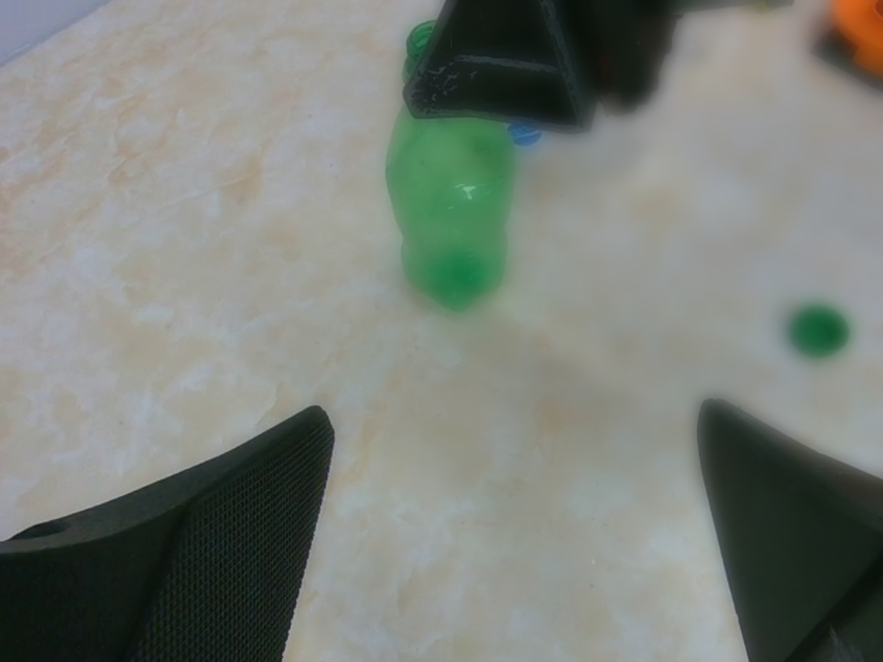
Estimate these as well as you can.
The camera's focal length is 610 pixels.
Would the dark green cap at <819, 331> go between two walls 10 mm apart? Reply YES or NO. NO
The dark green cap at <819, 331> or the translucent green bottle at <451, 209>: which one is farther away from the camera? dark green cap
